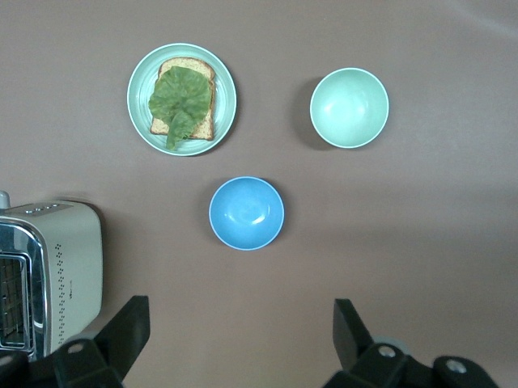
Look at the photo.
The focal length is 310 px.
The physical width of the bowl at x=350, y=99 comes out to 136 millimeters.
Looking through the camera, the bowl at x=350, y=99 is about 573 millimeters away.
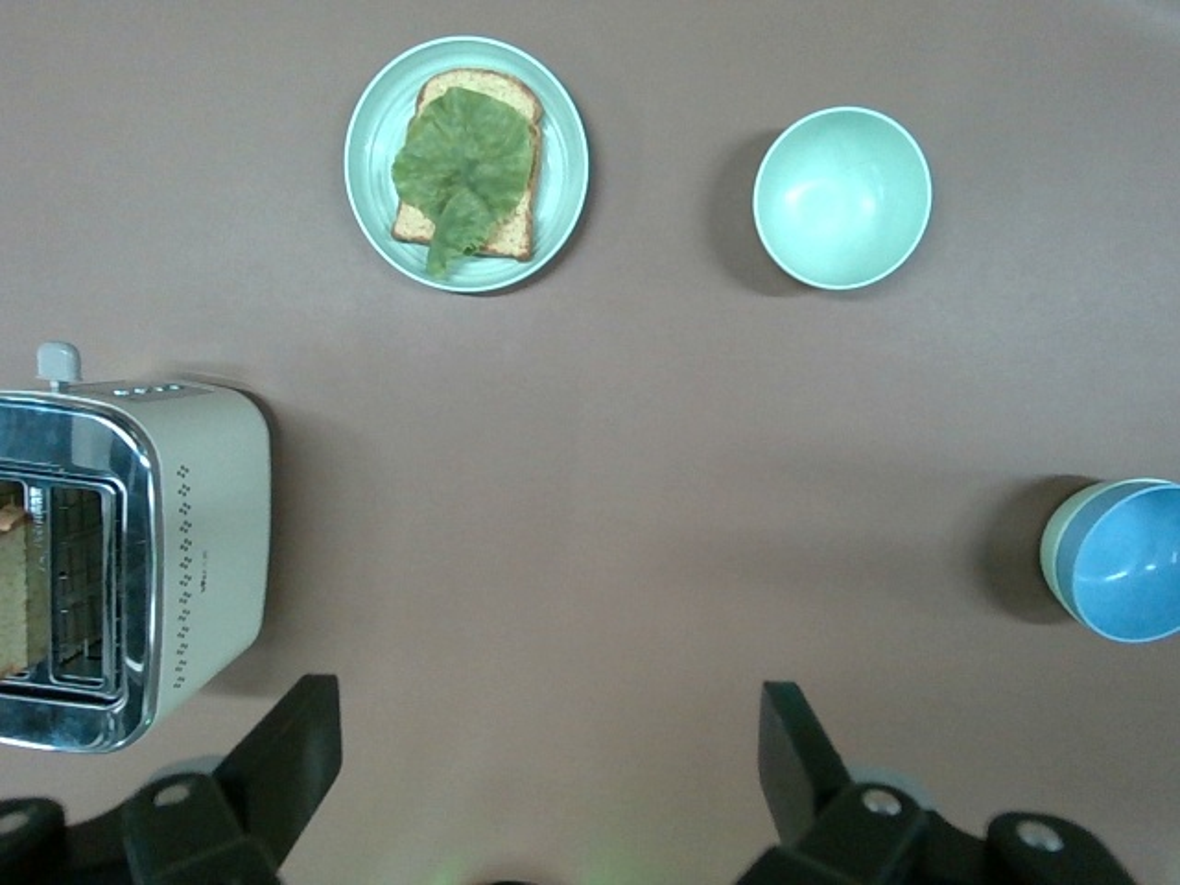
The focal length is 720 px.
Looking through the camera, the bowl at x=841, y=185 is about 580 millimeters away.
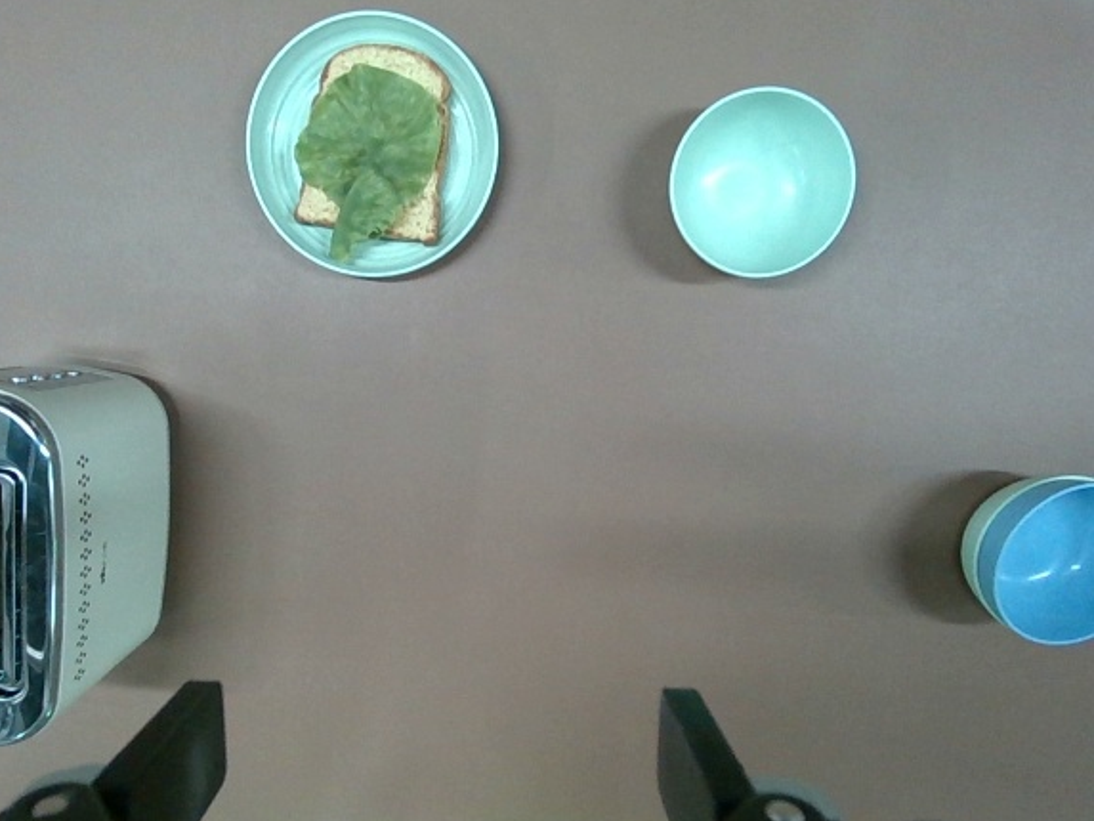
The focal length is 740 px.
Looking through the camera, the bowl at x=764, y=163 is about 576 millimeters away.
